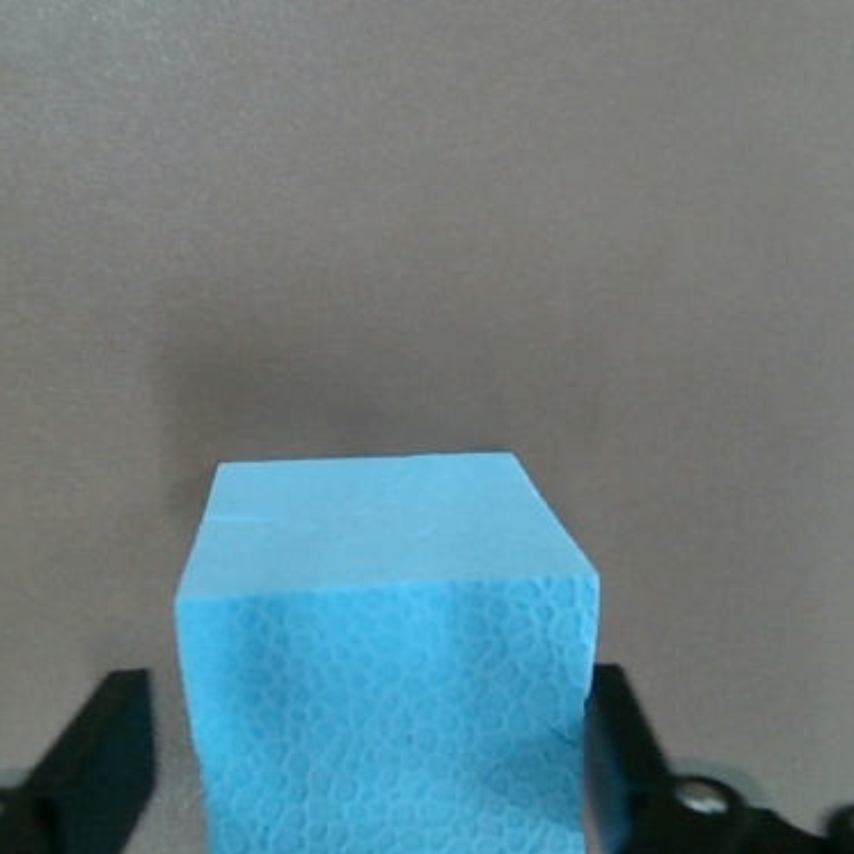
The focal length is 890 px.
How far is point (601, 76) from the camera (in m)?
0.168
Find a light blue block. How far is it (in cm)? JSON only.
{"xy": [385, 614], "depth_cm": 12.4}
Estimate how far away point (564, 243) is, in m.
0.175
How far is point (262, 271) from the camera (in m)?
0.170
